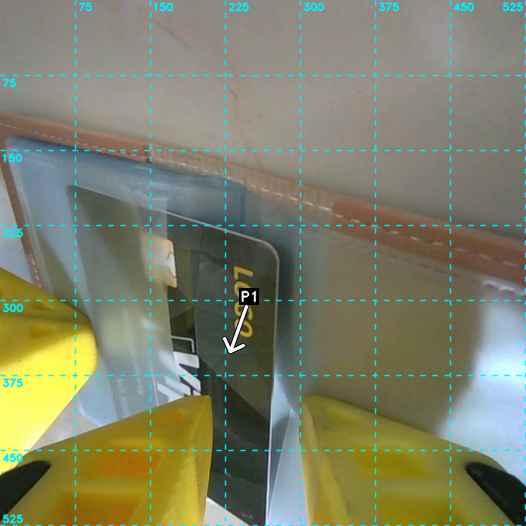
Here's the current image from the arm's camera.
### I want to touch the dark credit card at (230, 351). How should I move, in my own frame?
left 6 mm, up 17 mm and forward 2 mm

